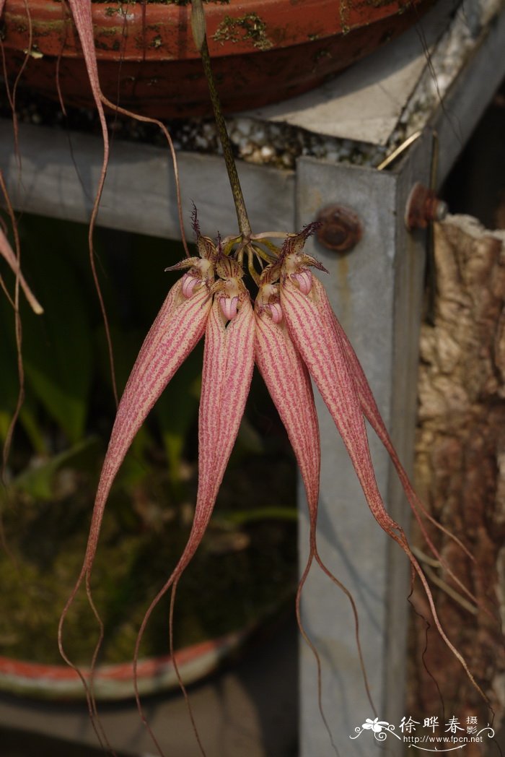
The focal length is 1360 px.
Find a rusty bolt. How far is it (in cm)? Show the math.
Pixel: (338, 227)
Edge pixels: (325, 207), (351, 248)
Apparent size = √((351 − 325)² + (248 − 207)²) = 49 px
Real size ≈ 2.2 cm
Depth = focal length × real size ÷ apparent size = 1360 × 2.2 ÷ 49 = 61.1 cm
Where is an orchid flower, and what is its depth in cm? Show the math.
Pixel: (229, 360)
Edge pixels: (233, 239), (316, 656)
Apparent size = √((316 − 233)² + (656 − 239)²) = 425 px
Real size ≈ 15.9 cm
Depth = focal length × real size ÷ apparent size = 1360 × 15.9 ÷ 425 = 50.9 cm
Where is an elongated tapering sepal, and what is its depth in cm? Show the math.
Pixel: (148, 382)
Edge pixels: (85, 562), (201, 287)
Apparent size = √((201 − 85)² + (562 − 287)²) = 298 px
Real size ≈ 11.2 cm
Depth = focal length × real size ÷ apparent size = 1360 × 11.2 ÷ 298 = 51.1 cm
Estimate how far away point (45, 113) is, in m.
0.664
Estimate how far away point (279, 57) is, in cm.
57.4
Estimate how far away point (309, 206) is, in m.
0.615
